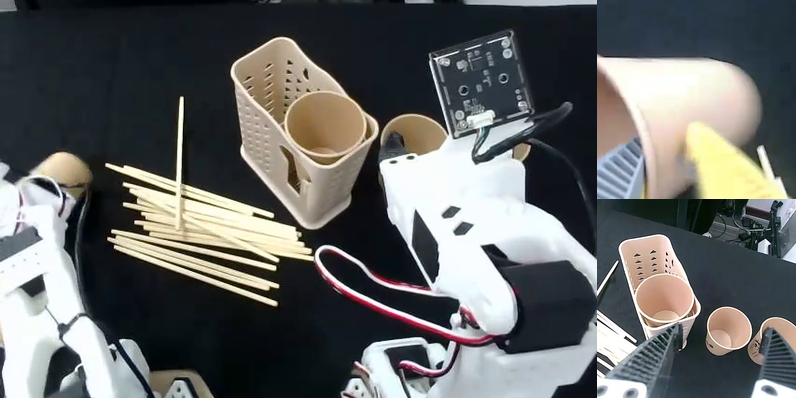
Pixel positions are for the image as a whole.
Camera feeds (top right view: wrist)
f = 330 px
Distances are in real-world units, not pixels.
As the crow flies, the point at (667, 145) to the point at (709, 36) is 10.3 cm.
As the crow flies, the point at (724, 1) to the point at (723, 159) is 13.4 cm.
As the crow flies, the point at (761, 73) to the point at (747, 2) is 4.9 cm.
Of the point at (709, 36) and the point at (723, 159), the one sitting further away is the point at (709, 36).
Along the camera's viewing axis, the point at (747, 2) is 22.0 cm out.
From the camera, the point at (734, 0) is more distant than the point at (667, 145) by 9.6 cm.
The distance from the camera to the point at (724, 1) is 21.3 cm.
The point at (761, 73) lies at roughly 21.5 cm from the camera.
